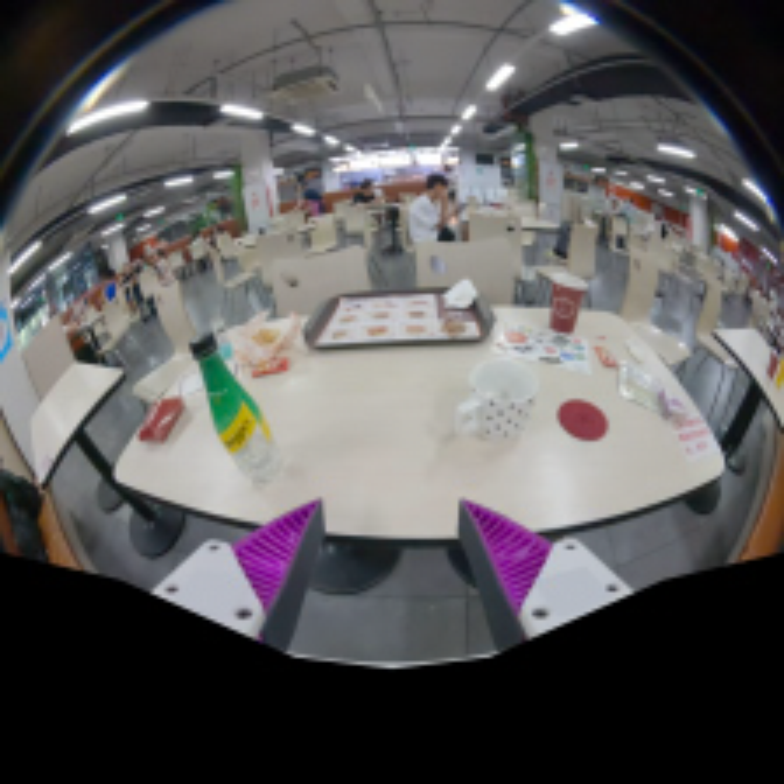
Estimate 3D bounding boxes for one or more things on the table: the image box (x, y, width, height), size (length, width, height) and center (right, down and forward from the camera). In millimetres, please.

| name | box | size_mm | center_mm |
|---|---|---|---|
| white polka dot mug | [455, 360, 84, 81] | [110, 84, 81] | [144, 16, 403] |

